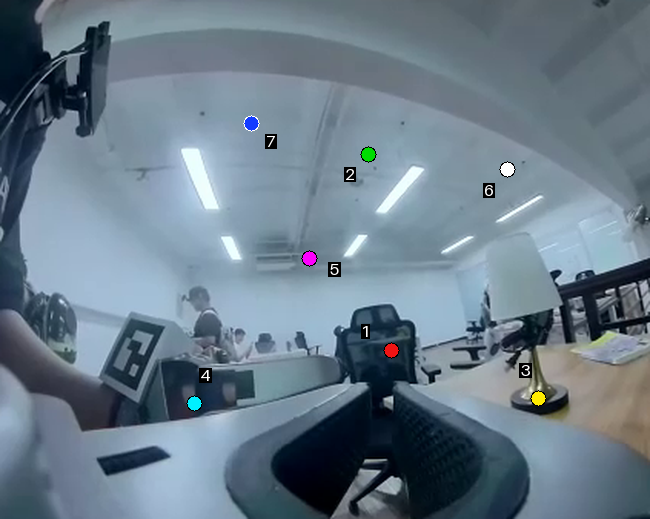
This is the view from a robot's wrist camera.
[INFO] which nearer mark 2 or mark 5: mark 2
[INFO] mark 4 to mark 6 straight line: 5.54 m
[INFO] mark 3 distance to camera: 0.31 m
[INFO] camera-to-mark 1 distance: 1.44 m
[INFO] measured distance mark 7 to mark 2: 1.78 m
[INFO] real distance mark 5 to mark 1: 4.79 m
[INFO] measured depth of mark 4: 0.14 m
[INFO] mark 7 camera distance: 2.72 m
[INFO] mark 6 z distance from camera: 3.68 m
